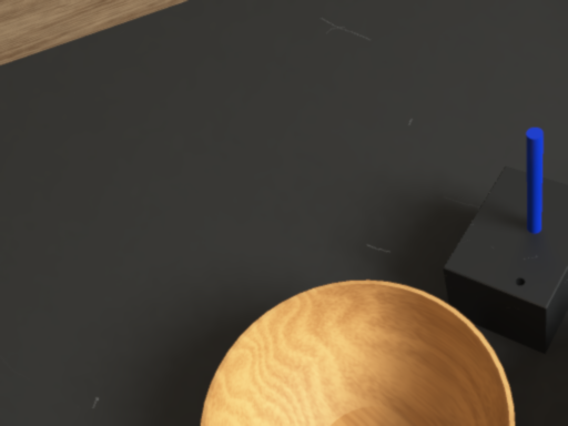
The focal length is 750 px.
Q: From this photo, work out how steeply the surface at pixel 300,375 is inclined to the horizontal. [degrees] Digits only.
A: 51
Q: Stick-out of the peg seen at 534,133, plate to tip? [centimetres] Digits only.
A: 6.4
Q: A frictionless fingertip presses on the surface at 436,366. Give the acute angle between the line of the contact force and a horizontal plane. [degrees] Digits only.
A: 38
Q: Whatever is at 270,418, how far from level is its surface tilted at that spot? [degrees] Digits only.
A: 49
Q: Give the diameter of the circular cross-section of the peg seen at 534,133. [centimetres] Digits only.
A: 0.6
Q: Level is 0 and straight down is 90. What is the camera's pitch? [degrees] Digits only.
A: 49
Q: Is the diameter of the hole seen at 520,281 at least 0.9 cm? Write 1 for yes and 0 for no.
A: 0
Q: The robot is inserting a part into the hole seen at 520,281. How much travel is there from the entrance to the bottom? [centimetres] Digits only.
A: 0.5
